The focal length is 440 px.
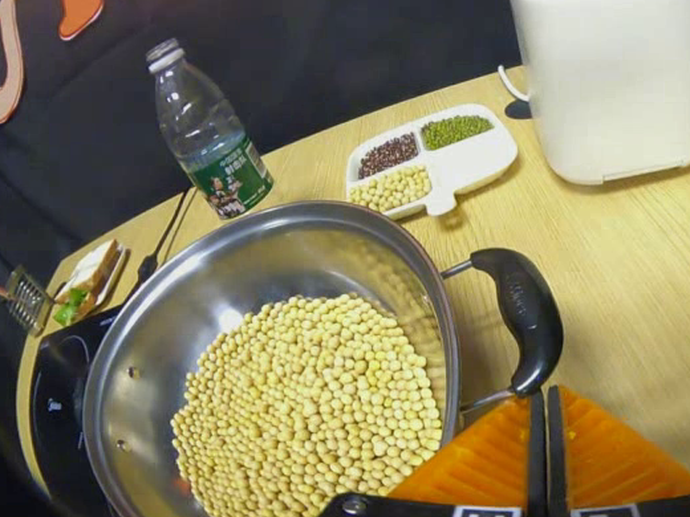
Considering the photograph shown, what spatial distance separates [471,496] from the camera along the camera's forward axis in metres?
0.084

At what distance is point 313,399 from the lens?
0.238m

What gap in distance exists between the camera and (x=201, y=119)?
0.307 meters

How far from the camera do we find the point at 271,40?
1.817 ft

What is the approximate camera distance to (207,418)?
27.1 centimetres

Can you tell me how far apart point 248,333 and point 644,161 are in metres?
0.304

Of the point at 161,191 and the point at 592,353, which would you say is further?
the point at 161,191

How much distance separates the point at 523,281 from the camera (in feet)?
0.462

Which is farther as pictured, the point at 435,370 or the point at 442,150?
the point at 442,150

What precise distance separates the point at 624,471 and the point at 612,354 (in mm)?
111

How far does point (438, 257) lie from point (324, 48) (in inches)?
17.47

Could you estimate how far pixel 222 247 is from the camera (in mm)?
308

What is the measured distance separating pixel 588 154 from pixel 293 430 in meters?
0.265

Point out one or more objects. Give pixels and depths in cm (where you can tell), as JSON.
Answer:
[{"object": "water bottle", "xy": [207, 133]}, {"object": "steel pot", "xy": [133, 345]}, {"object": "white toaster", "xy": [611, 66], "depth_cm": 19.3}]

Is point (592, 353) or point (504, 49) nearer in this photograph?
point (592, 353)

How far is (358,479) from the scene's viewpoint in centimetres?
18.6

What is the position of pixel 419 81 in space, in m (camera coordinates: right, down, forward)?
(0.092, -0.291, 0.587)

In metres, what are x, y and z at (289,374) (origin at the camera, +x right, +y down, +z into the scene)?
(-0.038, 0.078, 0.261)
